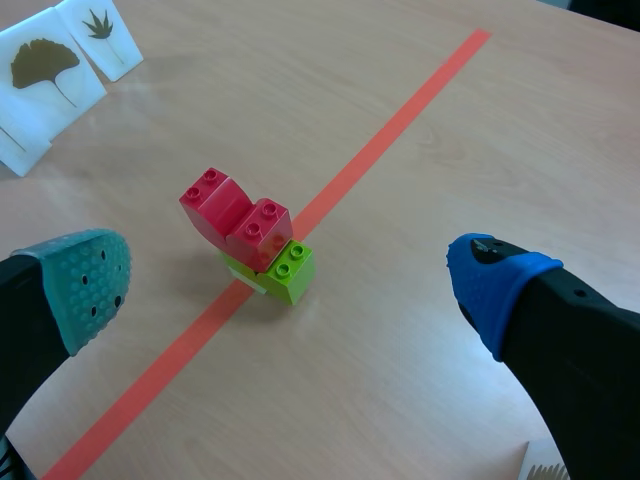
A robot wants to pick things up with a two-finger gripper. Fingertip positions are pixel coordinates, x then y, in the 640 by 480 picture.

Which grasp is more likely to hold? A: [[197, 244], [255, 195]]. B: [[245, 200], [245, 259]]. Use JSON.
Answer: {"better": "A", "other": "too_narrow"}

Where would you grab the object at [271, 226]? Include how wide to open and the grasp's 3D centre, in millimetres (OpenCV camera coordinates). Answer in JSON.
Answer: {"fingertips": [[230, 290], [268, 180]], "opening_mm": 84, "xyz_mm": [-50, -5, 259]}

